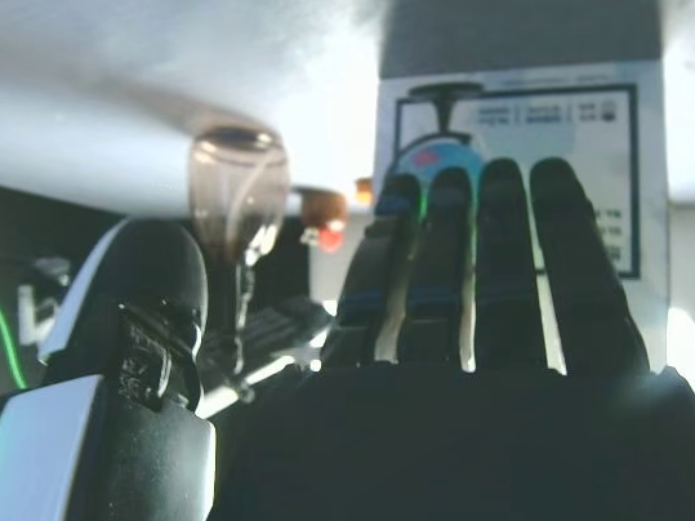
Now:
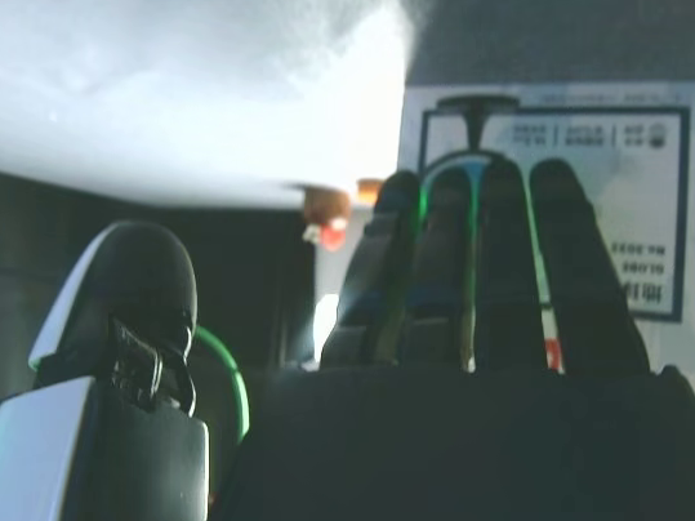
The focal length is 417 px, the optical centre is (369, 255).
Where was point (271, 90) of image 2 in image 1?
[284, 83]
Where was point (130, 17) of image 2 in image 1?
[158, 5]
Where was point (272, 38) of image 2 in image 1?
[293, 26]
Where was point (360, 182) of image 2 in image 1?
[357, 182]
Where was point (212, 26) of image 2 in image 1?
[236, 14]
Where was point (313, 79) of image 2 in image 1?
[327, 69]
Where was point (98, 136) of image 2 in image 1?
[100, 137]
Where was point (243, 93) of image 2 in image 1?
[255, 86]
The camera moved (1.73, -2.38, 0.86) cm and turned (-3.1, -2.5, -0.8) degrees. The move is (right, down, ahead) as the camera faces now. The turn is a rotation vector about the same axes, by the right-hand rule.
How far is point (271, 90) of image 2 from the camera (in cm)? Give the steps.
Match in image 1: (284, 83)
Lens distortion: small
With the camera's turn undone = (284, 83) rotated by (3.1, 2.5, 0.8) degrees = (304, 56)
Parallax in y = 56 − 90 = -34 px
Pixels from centre = 56 − 255 = -199 px
Depth = (focal length × move down − pixels from centre × move ahead) / parallax = (417 × (-2.38) − (-199) × 0.86) / (-34) = (-992.46 − (-171.14)) / (-34) = -821.32 / (-34) = 24.2 cm
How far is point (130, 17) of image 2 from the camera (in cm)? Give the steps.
Match in image 1: (158, 5)
Lens distortion: small
With the camera's turn undone = (158, 5) rotated by (3.1, 2.5, 0.8) degrees = (177, -24)
Parallax in x = 177 − 130 = 47 px
Pixels from centre = 177 − 369 = -192 px
Depth = (focal length × move right − pixels from centre × move ahead) / parallax = (417 × 1.73 − (-192) × 0.86) / 47 = (721.41 − (-165.12)) / 47 = 886.53 / 47 = 18.9 cm
